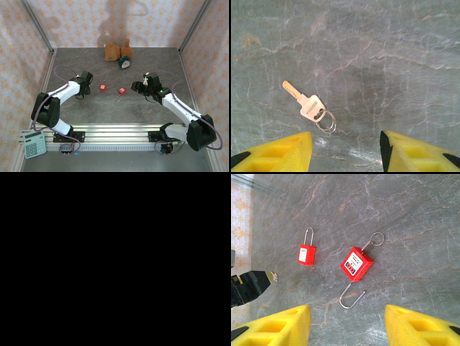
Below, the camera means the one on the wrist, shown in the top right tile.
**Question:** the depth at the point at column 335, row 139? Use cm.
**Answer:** About 13.8 centimeters

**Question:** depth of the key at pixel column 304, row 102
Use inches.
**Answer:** About 5.5 inches

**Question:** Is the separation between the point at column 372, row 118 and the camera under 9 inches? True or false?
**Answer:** True

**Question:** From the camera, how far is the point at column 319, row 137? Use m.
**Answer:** About 0.141 meters

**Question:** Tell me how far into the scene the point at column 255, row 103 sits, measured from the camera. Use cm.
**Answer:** About 14.9 centimeters

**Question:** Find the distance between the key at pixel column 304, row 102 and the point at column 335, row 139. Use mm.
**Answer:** About 48 millimeters

